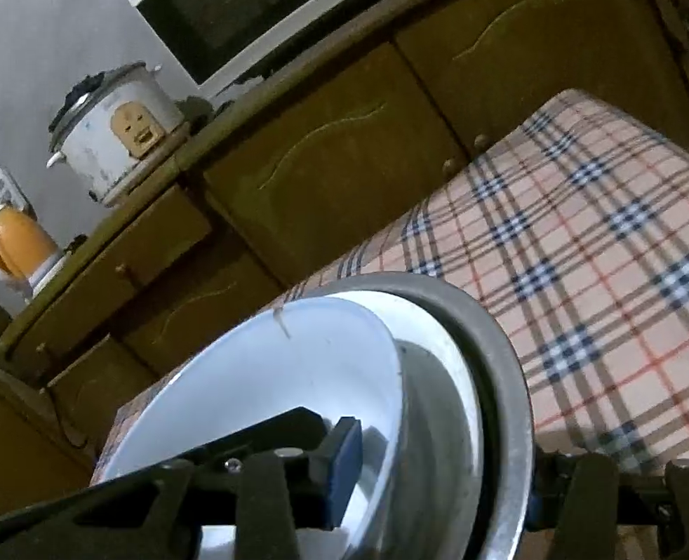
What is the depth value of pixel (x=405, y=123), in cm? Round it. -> approx. 75 centimetres
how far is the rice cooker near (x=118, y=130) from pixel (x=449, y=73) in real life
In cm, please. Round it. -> approx. 66 centimetres
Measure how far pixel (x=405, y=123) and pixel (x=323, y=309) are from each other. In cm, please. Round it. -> approx. 65 centimetres
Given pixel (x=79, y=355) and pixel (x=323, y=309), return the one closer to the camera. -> pixel (x=323, y=309)
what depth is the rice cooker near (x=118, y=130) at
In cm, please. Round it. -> approx. 96 centimetres
